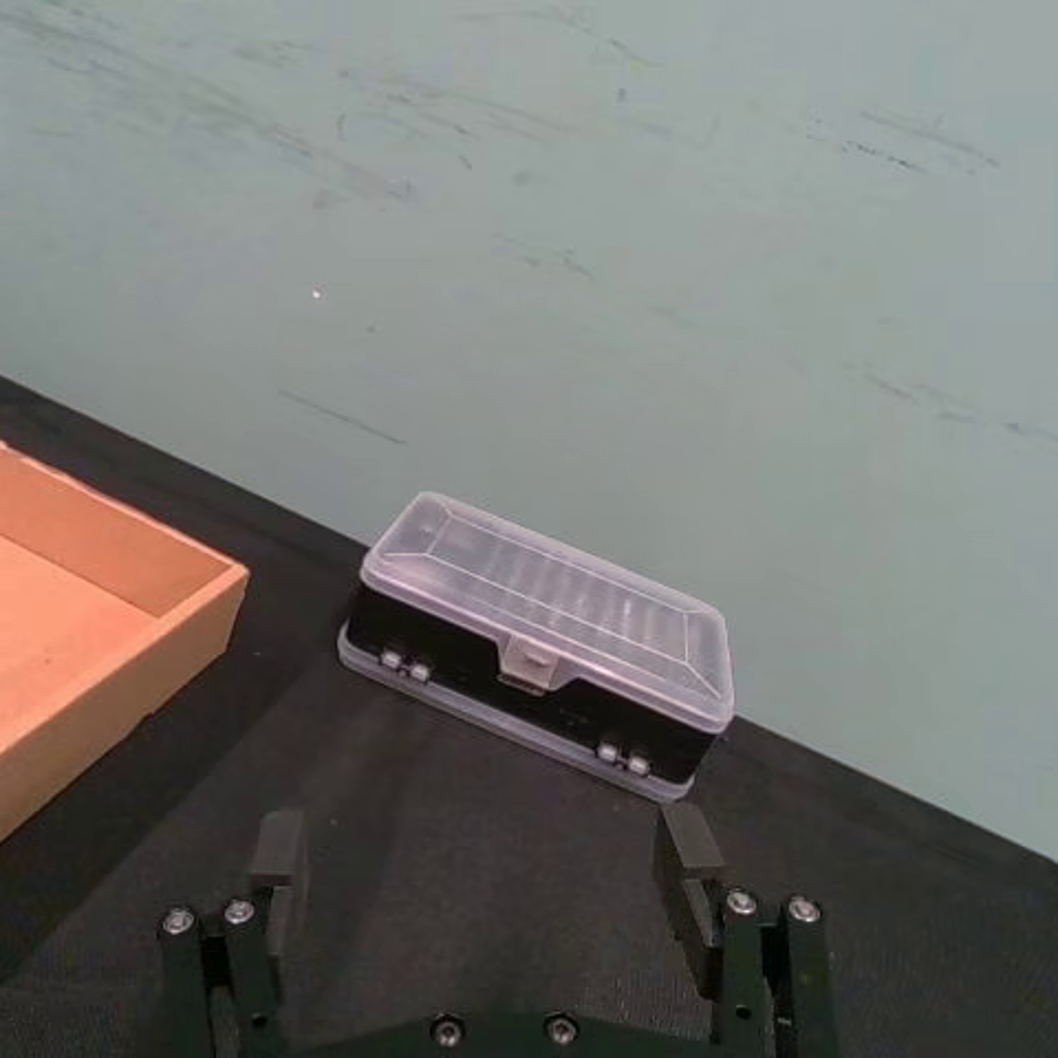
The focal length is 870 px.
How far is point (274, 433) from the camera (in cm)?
76.8
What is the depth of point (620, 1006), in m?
0.264
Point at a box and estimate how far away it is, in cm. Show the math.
Location: (494, 622)
Endpoints: (363, 568), (728, 722)
Span in the image = sqrt((728 - 363)**2 + (722 - 568)**2) = 396 px
Physical span ~ 15.4 cm
Distance from the camera = focal length * physical span / span in the image = 870 * 15.4 / 396 = 33.8 cm
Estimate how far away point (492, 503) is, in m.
0.722
